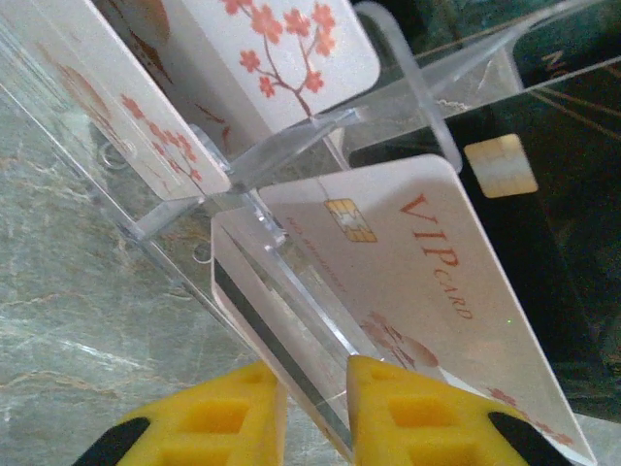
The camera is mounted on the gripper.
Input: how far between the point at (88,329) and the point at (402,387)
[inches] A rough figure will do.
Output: Around 4 in.
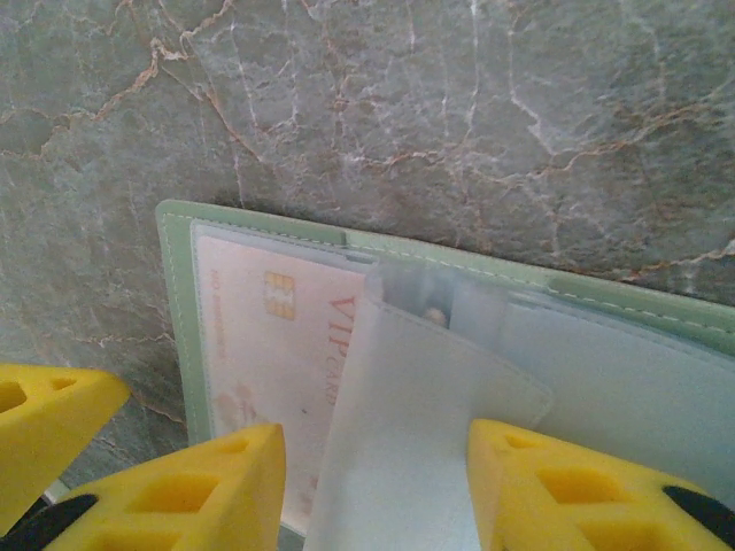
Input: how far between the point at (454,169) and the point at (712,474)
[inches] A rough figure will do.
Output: Around 3 in.
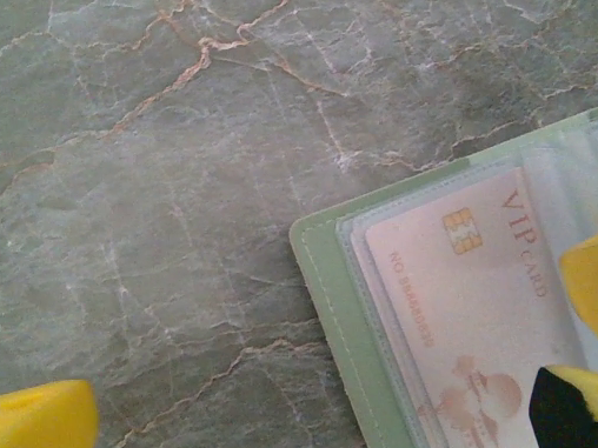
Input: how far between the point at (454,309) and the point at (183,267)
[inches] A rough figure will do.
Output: Around 3 in.
